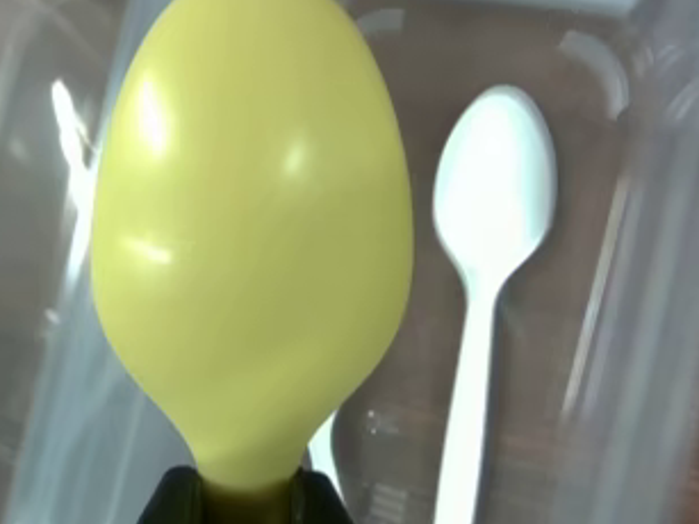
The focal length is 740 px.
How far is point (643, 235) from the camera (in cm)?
23.7
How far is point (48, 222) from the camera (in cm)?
30.8
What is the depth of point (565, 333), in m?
0.241
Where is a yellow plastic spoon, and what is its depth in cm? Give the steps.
Pixel: (256, 224)
Opposite edges: (96, 305), (404, 305)
Apparent size = 404 - 96 = 308 px
True size ≈ 3.7 cm
Depth = focal length × true size / apparent size = 740 × 3.7 / 308 = 8.9 cm
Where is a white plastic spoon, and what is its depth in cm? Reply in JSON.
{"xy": [497, 160], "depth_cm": 24.9}
